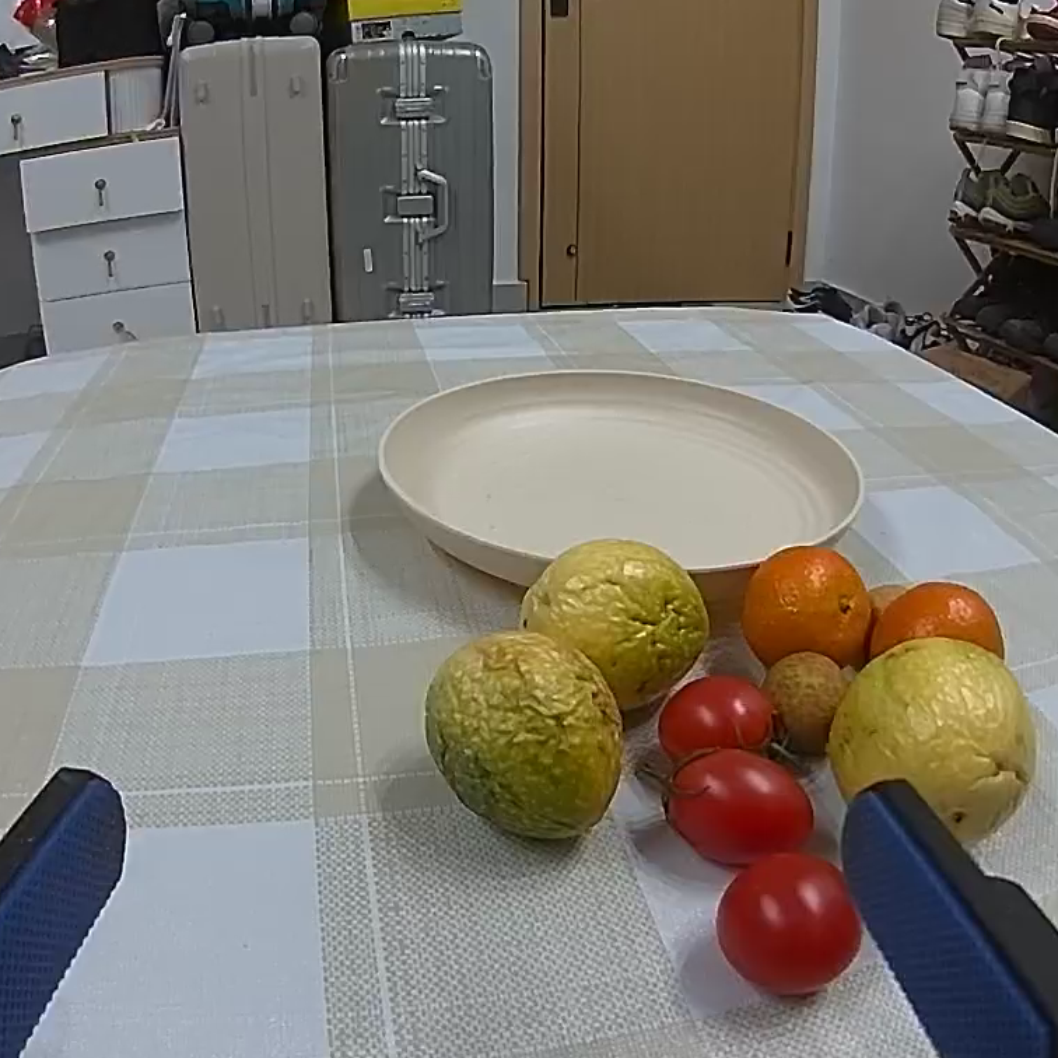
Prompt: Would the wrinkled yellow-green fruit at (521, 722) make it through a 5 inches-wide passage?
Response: yes

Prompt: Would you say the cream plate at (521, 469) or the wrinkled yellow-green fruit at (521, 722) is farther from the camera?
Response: Probably the cream plate.

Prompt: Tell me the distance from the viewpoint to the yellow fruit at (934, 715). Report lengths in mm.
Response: Roughly 190 millimeters from the viewpoint.

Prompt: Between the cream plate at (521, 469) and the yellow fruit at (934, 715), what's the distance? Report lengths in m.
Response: Around 0.29 meters.

